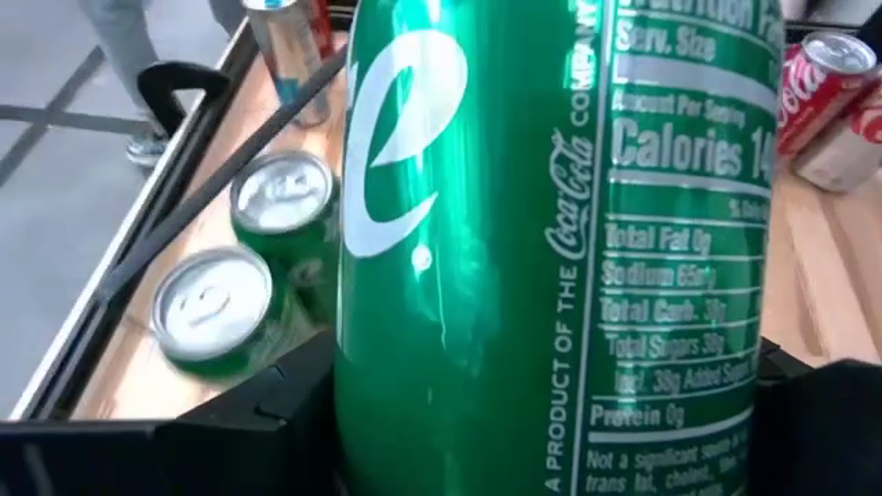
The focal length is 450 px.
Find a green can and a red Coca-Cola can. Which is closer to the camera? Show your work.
Green can: pixel (558, 157), depth ≈ 5.5 cm
Red Coca-Cola can: pixel (828, 68), depth ≈ 36.6 cm
Depths: 5.5 < 36.6
Closer: green can
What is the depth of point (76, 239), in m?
1.424
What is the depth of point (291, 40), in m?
0.407
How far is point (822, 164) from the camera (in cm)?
43.6
